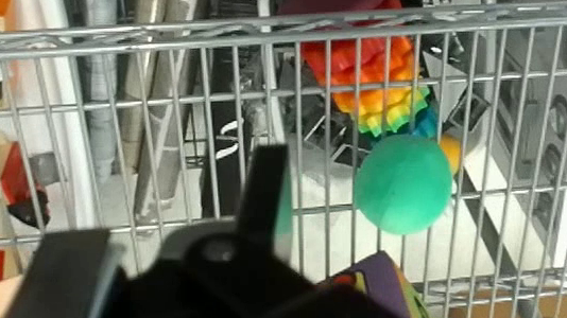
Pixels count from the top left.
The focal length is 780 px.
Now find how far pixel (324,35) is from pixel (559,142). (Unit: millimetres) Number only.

573

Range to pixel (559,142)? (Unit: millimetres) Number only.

969

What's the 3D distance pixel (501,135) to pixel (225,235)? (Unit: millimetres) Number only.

1038

